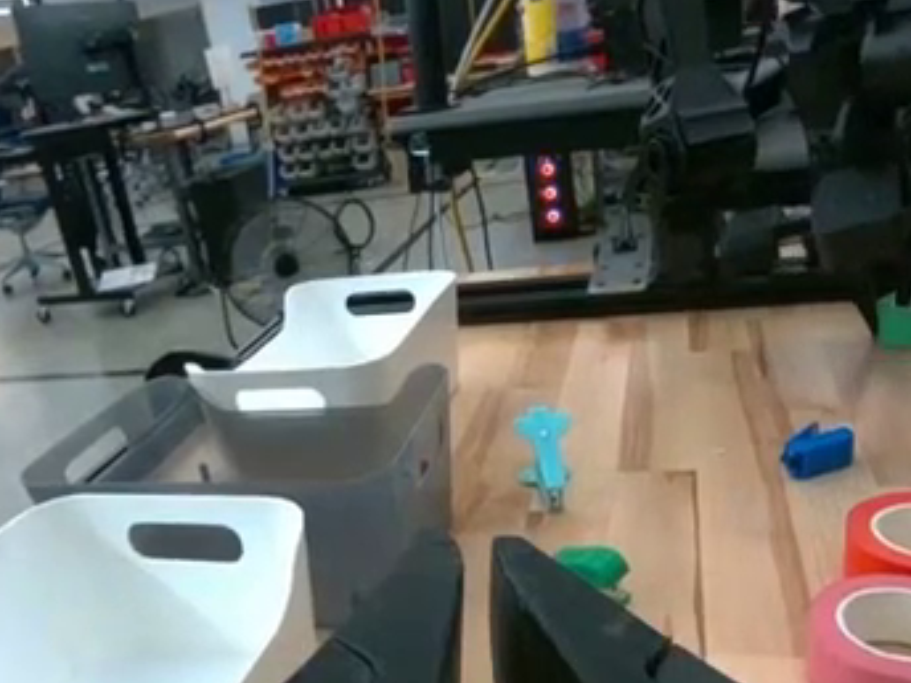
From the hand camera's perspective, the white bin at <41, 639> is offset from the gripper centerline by 7.1 inches down.
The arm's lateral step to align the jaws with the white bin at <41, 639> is 7.0 inches left.
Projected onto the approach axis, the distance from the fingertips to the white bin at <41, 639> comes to 9.7 inches.
